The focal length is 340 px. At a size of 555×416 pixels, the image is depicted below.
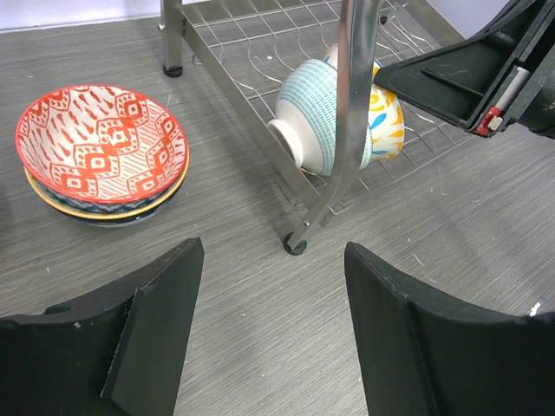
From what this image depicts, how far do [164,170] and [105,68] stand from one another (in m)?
0.188

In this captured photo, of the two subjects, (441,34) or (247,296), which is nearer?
(247,296)

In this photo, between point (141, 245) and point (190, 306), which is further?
point (141, 245)

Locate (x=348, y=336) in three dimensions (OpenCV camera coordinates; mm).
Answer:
(67, 120, 320)

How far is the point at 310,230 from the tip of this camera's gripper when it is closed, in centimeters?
15.6

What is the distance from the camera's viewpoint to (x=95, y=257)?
0.972ft

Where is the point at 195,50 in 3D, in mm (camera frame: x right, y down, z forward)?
(-89, -172, 366)

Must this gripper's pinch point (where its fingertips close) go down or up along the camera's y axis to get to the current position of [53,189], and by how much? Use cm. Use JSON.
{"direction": "up", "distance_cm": 3.0}

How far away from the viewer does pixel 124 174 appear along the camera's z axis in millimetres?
301

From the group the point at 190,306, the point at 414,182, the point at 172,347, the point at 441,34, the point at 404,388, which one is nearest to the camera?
the point at 404,388

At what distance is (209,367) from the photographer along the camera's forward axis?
0.919 ft

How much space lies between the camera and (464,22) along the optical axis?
26.11 inches

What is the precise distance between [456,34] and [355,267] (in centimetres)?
53.0

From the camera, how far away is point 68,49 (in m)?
0.390

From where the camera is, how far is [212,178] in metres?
0.362

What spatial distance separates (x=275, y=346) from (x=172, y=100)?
0.954 ft

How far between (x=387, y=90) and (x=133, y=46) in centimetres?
32.3

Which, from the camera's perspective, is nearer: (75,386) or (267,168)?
(75,386)

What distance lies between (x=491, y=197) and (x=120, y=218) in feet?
1.492

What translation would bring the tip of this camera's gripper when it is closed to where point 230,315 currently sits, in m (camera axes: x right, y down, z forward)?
(-0.040, 0.078, 0.153)

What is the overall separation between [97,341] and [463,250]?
0.426 meters

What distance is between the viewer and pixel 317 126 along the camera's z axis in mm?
278

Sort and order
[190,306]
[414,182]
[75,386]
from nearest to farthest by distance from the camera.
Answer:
[75,386] < [190,306] < [414,182]

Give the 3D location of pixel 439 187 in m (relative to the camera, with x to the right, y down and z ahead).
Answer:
(0.209, -0.028, 0.439)

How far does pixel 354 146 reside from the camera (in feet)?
0.706

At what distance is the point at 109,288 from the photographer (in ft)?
0.297

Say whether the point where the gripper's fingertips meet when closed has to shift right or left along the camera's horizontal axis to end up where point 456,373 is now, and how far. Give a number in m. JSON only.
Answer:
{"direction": "right", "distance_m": 0.034}
